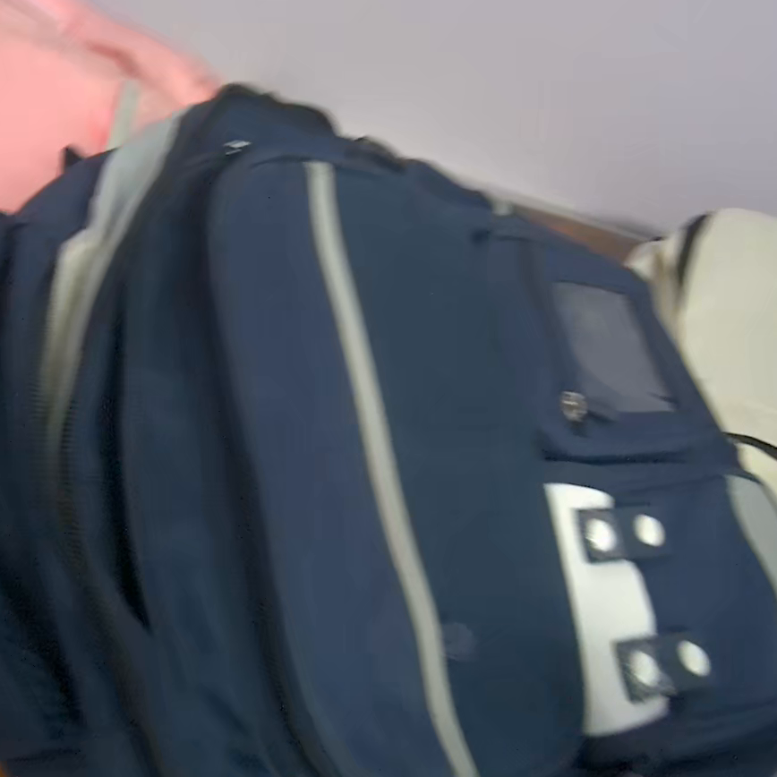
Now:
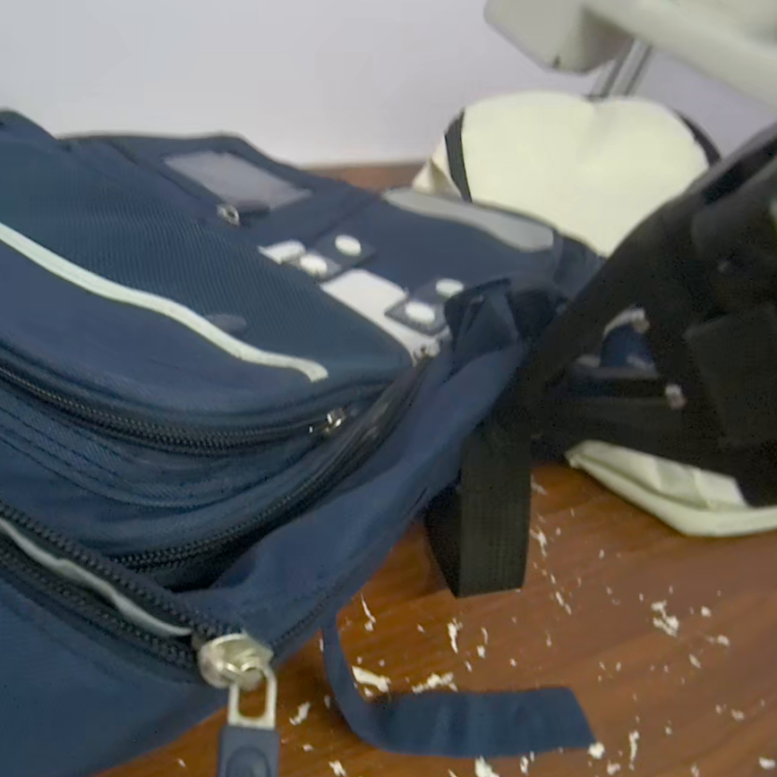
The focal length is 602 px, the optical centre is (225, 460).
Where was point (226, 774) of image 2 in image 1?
moved
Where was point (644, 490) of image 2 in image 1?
hidden
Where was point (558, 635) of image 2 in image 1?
out of view
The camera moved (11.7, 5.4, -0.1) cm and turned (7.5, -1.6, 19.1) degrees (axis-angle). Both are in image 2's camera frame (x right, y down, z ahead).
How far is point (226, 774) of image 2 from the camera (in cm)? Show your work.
Match in image 1: it moved, so can't triangulate
Depth by eye ≈ 8.7 cm
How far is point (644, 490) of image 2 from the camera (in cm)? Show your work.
Match in image 1: hidden, so can't triangulate
Depth by eye ≈ 33.6 cm
